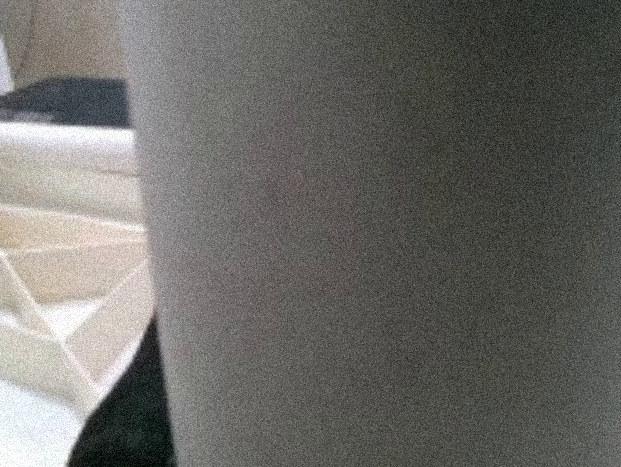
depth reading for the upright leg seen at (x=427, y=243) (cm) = 4.5
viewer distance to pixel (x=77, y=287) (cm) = 25.0
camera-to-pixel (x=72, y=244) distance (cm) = 27.4
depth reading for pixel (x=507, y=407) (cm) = 5.1
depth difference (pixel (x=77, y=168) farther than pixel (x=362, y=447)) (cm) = 27.4
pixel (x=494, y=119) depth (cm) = 4.2
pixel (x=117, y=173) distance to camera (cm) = 33.2
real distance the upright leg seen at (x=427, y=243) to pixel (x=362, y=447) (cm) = 2.1
